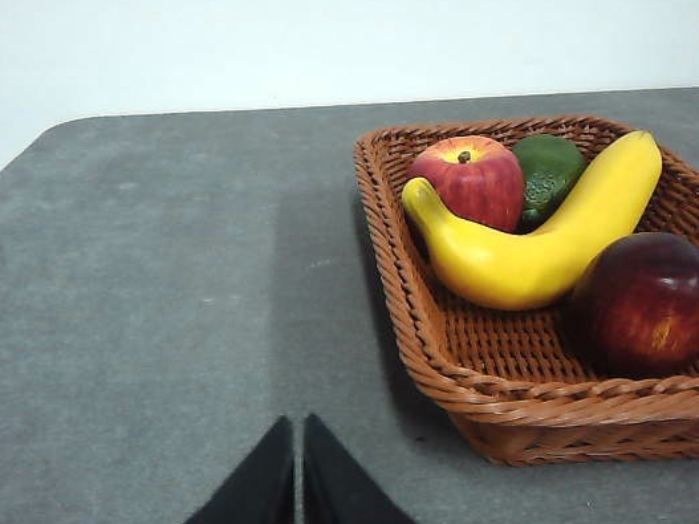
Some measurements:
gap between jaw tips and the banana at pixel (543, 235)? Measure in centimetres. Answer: Around 23.8 centimetres
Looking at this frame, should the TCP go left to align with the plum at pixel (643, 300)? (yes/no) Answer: No
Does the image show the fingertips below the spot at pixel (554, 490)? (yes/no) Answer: No
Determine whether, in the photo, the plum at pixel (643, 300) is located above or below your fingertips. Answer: Above
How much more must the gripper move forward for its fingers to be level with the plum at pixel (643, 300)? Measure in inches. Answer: Around 5.1 inches
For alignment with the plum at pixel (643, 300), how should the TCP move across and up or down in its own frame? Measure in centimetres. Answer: 14.2 centimetres to the right; 2.2 centimetres down
